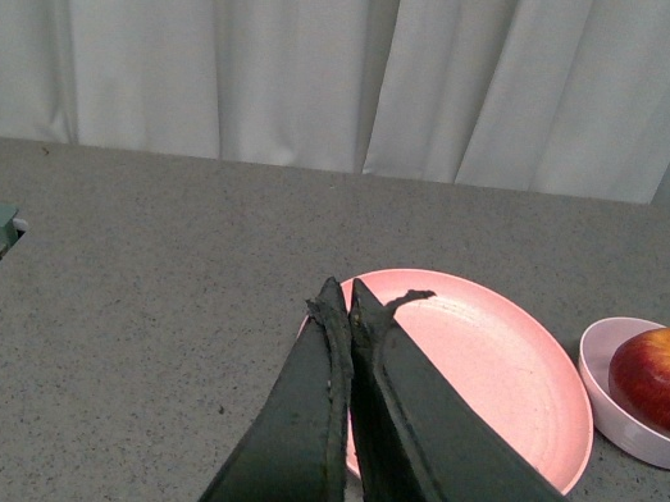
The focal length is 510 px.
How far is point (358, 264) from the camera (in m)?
0.554
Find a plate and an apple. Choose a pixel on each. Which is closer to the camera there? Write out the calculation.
Plate: at (498, 357), depth ≈ 44.5 cm
Apple: at (655, 366), depth ≈ 36.9 cm
Comparison: 36.9 < 44.5
Closer: apple
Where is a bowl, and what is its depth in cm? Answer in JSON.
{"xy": [657, 450], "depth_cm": 35.6}
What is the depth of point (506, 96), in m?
0.617
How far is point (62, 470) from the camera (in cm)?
35.2
